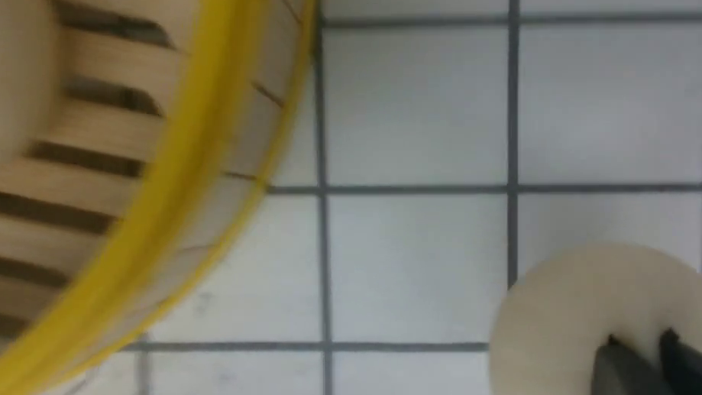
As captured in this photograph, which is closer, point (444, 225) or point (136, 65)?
point (136, 65)

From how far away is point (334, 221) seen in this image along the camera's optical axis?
18.3 centimetres

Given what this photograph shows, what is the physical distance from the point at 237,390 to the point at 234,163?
7.9 centimetres

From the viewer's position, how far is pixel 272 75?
0.141 metres

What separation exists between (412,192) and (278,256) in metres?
0.040

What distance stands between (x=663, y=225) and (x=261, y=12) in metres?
0.118

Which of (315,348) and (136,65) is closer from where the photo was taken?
(136,65)

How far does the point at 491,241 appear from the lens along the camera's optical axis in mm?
180

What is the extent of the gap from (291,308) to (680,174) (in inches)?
4.20

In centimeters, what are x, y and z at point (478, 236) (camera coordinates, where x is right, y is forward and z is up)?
(3.3, 18.0, -1.0)

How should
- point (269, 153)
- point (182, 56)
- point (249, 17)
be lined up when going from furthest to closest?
point (269, 153)
point (182, 56)
point (249, 17)

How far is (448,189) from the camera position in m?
0.181

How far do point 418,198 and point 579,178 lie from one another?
1.64 inches

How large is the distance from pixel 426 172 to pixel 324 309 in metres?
0.046

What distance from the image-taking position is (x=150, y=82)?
14.7cm

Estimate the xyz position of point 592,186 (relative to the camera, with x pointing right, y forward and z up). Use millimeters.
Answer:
(62, 178, 3)

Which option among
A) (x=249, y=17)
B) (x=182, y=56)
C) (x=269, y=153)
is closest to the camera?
(x=249, y=17)

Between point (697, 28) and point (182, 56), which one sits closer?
point (182, 56)

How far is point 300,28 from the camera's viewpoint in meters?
0.161

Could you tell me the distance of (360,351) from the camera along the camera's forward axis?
0.184 meters

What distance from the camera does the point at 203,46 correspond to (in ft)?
0.365

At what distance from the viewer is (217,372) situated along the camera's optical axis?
187 millimetres

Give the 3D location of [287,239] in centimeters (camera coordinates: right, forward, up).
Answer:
(-1.7, 18.5, -1.1)
